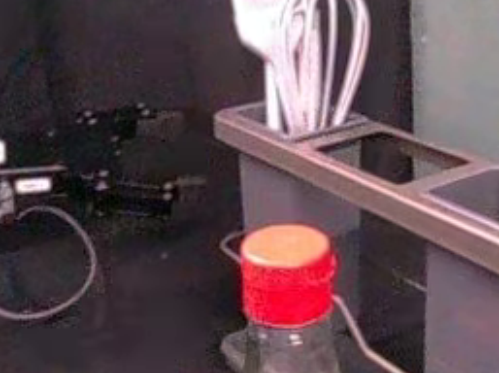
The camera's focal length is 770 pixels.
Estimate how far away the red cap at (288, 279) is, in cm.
25.7
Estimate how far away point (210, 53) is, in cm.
102.0
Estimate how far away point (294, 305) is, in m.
0.239
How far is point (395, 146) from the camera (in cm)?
37.8
